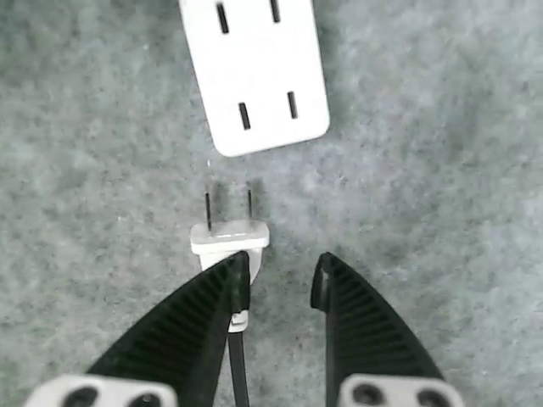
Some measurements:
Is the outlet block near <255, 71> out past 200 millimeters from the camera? No
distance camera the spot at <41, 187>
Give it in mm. Around 115 millimeters
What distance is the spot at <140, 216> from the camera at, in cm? Around 12.1 centimeters
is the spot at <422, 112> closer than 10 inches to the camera Yes
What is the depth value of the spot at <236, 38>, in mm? Around 90 millimeters
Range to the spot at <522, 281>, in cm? Around 14.6 centimeters
